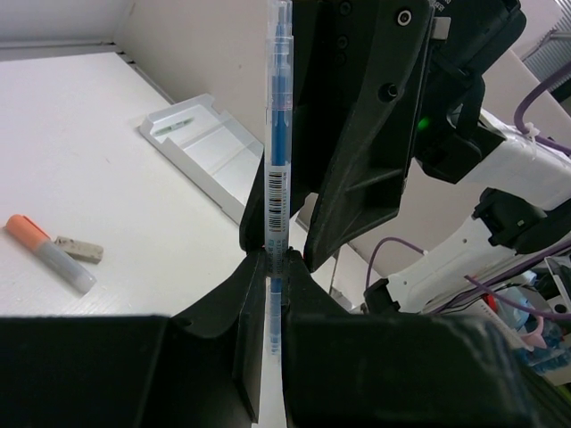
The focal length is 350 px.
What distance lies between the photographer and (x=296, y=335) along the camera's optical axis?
0.034 metres

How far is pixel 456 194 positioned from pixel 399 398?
89.4 cm

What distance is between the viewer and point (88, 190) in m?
0.504

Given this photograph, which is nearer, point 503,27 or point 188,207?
point 503,27

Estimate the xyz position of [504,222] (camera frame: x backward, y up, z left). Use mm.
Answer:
(-453, -11, -282)

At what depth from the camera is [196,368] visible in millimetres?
48

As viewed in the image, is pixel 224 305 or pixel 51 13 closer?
pixel 224 305

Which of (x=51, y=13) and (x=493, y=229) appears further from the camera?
(x=51, y=13)

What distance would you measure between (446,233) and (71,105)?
0.849 m

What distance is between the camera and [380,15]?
0.144 metres

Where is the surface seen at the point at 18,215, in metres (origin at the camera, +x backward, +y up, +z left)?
(-0.395, -0.001, 0.309)

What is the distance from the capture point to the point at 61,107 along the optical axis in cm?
56.1

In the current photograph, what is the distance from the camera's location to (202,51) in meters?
0.817

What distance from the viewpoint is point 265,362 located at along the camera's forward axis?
11.2 cm

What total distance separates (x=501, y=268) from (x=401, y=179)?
72.2cm

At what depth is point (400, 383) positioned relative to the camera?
1.18 inches

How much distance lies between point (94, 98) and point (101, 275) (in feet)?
1.190

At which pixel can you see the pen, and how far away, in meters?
(277,160), 0.125 meters
